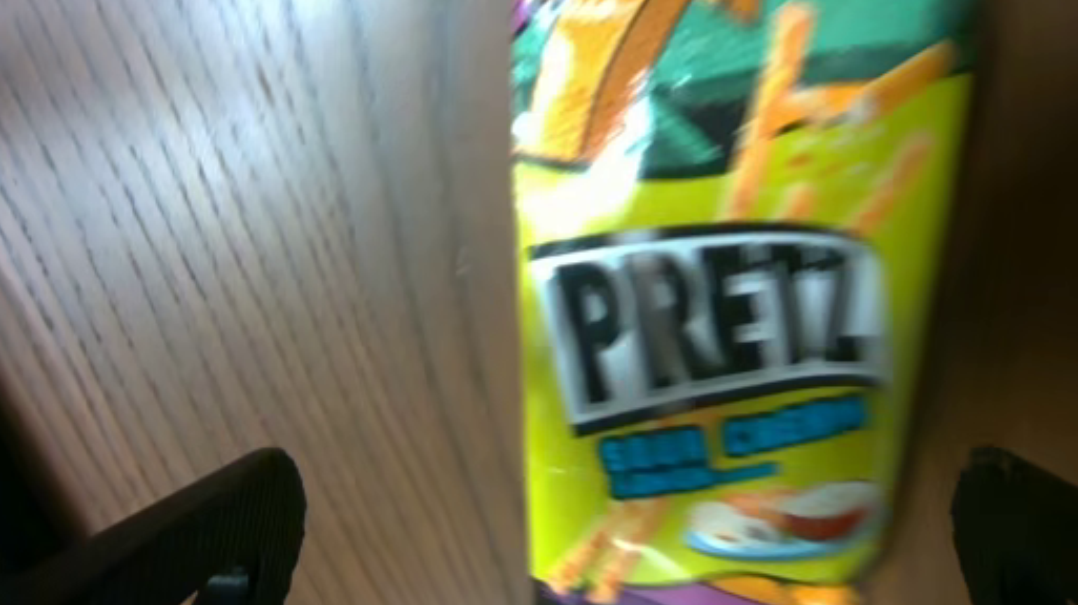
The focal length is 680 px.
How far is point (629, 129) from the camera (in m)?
0.109
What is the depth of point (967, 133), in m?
0.146
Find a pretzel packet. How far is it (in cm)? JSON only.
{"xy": [742, 89], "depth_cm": 10.6}
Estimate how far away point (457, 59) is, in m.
0.144
